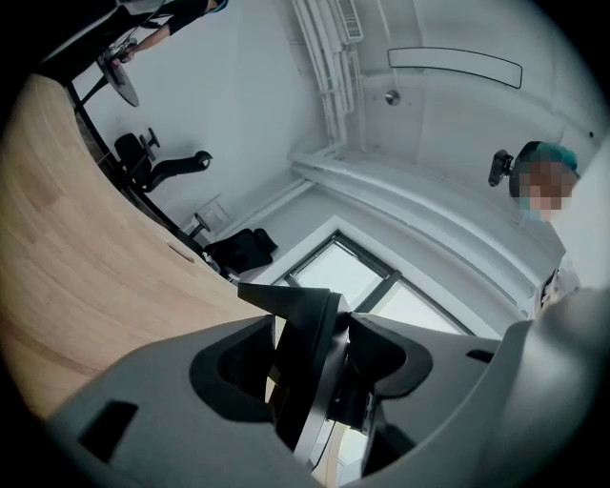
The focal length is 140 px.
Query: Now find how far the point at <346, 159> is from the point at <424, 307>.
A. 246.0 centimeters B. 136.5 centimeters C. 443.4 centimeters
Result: A
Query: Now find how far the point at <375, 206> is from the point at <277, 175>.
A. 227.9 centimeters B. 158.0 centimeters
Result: B
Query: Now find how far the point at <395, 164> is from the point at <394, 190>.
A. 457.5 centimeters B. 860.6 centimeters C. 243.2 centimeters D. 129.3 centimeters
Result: D
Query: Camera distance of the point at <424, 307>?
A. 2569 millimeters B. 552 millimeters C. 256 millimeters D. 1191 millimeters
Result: D
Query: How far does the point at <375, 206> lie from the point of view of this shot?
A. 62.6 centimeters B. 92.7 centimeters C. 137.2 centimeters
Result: C
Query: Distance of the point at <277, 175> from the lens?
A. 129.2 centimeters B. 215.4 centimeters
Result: B
